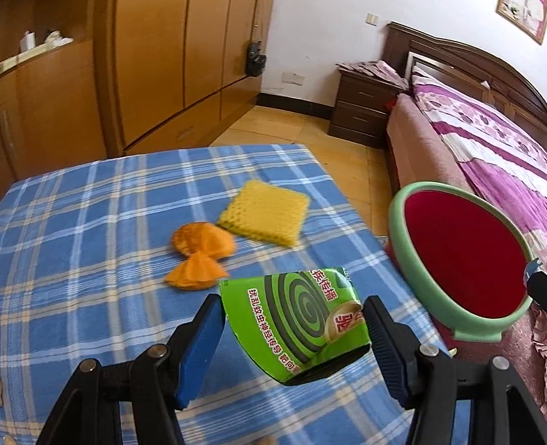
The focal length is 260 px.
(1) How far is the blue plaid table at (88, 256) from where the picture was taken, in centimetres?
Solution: 22.3 cm.
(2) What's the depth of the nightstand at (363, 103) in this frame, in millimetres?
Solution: 1604 mm.
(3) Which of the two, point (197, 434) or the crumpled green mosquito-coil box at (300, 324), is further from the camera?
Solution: Point (197, 434).
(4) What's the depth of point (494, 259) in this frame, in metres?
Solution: 0.310 m.
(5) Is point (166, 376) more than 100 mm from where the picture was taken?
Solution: No.
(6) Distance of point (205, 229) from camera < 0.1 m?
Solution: No.
